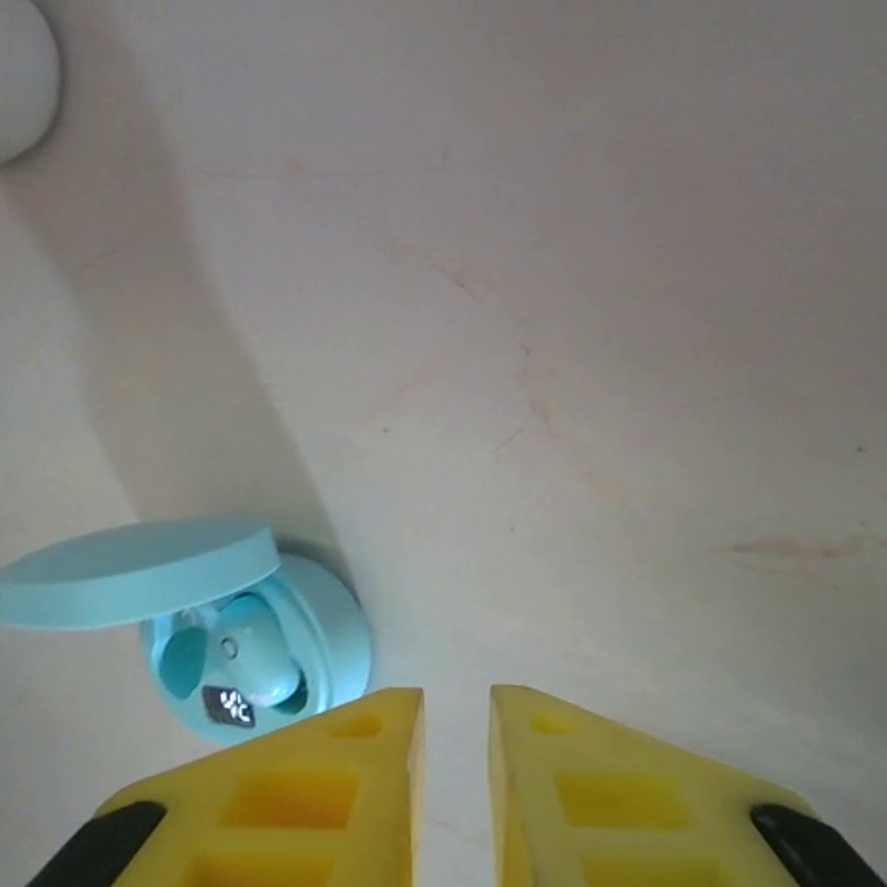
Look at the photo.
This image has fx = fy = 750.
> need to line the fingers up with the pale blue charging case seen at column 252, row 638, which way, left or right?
From what I can see, left.
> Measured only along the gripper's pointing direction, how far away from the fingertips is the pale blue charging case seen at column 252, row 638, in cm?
4.0 centimeters from the fingertips.
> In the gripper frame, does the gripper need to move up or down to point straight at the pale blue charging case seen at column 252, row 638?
Move down.
